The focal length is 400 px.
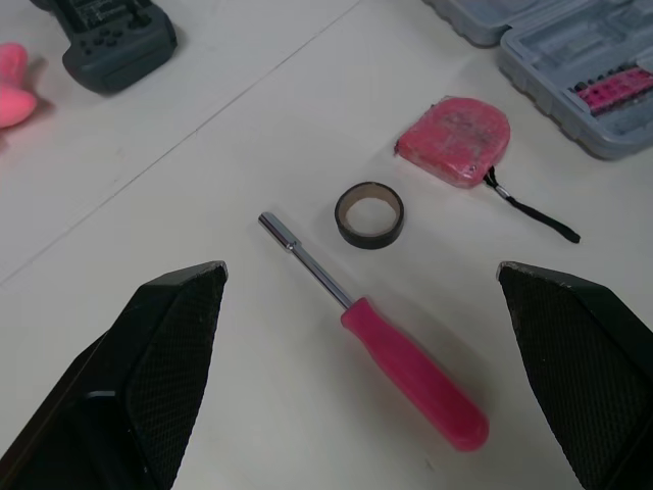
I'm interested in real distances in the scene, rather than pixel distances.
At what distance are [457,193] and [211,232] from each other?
162 mm

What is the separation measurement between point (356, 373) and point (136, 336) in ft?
0.519

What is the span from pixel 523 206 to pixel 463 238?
0.040 metres

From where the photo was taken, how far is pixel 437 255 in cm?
23.1

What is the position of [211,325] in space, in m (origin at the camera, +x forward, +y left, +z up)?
(0.091, 0.026, -0.018)

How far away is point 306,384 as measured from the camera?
208 mm

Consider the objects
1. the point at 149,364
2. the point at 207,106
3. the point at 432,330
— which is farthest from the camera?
the point at 207,106

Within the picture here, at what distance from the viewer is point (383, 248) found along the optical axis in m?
0.240

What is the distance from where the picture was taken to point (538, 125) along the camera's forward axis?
262mm

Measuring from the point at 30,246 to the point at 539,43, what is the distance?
40.7 cm

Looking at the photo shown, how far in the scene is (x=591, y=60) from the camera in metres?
0.270

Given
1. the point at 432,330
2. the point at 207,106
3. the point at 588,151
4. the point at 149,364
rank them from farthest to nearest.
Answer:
the point at 207,106, the point at 588,151, the point at 432,330, the point at 149,364

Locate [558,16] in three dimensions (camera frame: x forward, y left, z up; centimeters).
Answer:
(29.0, -16.9, 16.6)

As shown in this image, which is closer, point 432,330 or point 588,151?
point 432,330

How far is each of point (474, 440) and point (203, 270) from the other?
0.147 metres

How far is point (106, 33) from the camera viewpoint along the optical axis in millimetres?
341

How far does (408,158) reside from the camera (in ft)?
0.871

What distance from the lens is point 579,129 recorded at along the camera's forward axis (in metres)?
0.248

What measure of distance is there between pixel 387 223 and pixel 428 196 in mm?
32

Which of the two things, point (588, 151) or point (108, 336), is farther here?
point (588, 151)

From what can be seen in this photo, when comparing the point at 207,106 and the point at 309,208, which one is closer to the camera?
the point at 309,208

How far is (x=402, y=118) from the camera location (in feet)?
0.937

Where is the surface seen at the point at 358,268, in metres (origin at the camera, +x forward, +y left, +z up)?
(0.236, -0.018, -0.015)
